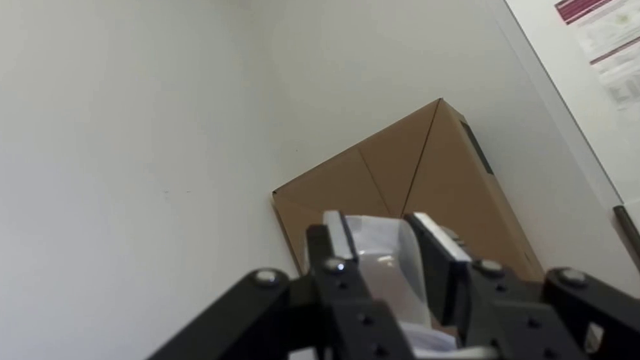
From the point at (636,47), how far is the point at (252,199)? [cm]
122.4 cm
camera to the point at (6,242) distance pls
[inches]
22.8 in
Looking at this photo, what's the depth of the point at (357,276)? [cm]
12.3 cm
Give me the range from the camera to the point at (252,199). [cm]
114.7 cm
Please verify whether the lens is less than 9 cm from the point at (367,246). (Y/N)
N
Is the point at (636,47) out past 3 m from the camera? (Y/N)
N
